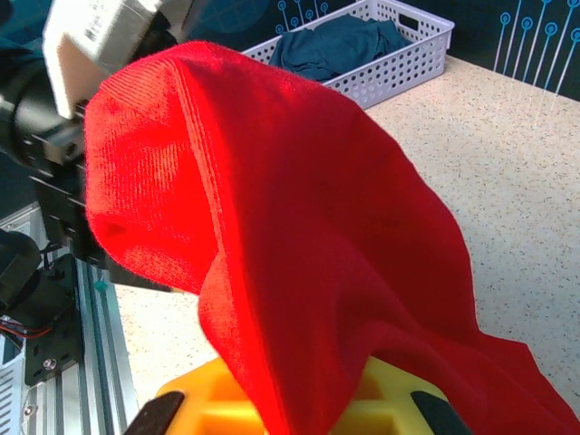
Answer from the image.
what's the gap in depth from pixel x=67, y=15 to pixel x=192, y=352
Answer:
267 millimeters.
Distance, pixel x=67, y=15 to pixel x=23, y=343?
Answer:
502 millimeters.
Which is the closer of the two, pixel x=406, y=377 or pixel x=23, y=343?
Answer:
Pixel x=406, y=377.
Checking: how far is pixel x=401, y=381 from my camera right now?
Answer:
66 millimeters.
how far away is pixel x=114, y=343 from the camera in this shot
Answer:
444 millimeters.
